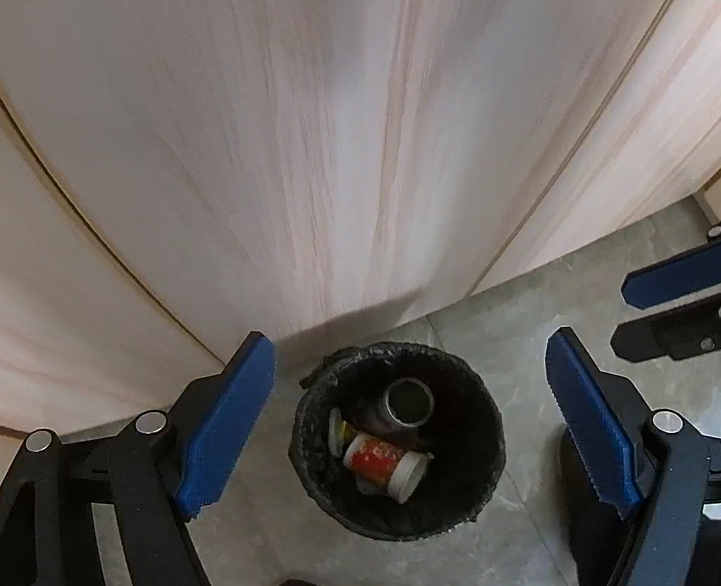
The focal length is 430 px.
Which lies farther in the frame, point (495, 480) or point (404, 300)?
point (404, 300)

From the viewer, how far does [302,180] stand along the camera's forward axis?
21.9 cm

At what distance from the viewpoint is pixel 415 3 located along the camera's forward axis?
0.446 feet

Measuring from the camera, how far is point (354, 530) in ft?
1.150

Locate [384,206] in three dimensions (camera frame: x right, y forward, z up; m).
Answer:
(0.016, 0.276, 0.057)

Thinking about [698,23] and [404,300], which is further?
[404,300]

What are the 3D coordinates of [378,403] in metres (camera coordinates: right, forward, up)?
(0.019, 0.489, -0.130)

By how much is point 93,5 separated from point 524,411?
67.0cm

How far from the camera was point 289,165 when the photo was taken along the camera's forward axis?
8.02 inches

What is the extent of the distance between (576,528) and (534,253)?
42.1cm

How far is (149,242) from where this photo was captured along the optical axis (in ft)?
0.704

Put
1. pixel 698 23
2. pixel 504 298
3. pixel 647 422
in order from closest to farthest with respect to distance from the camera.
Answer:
pixel 647 422 → pixel 698 23 → pixel 504 298

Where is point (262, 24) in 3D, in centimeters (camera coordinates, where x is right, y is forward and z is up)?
(-3.7, 12.5, 9.1)

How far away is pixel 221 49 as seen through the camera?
12.8 centimetres

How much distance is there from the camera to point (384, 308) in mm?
495

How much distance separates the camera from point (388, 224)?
30.3 centimetres

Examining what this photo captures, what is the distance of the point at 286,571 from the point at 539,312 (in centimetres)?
56.2

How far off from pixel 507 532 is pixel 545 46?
614mm

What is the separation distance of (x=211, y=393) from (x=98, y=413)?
1.741 feet

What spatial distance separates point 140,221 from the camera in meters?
0.196

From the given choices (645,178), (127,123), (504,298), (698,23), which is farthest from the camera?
(504,298)

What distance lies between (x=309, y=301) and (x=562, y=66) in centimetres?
28.0
